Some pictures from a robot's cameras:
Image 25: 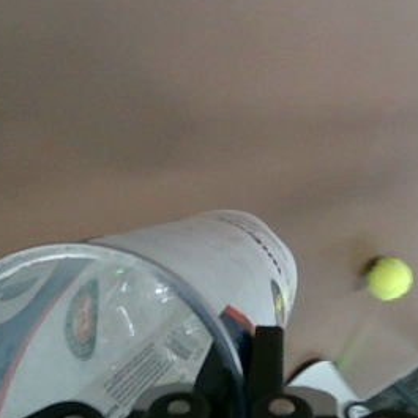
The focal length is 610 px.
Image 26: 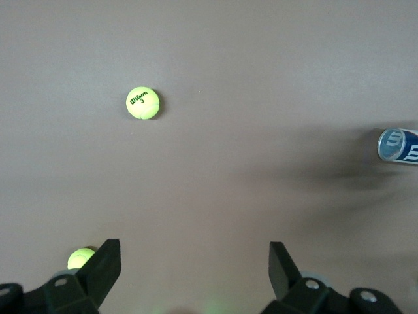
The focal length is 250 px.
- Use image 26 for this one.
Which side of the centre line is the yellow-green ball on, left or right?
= left
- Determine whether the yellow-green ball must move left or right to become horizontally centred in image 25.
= left
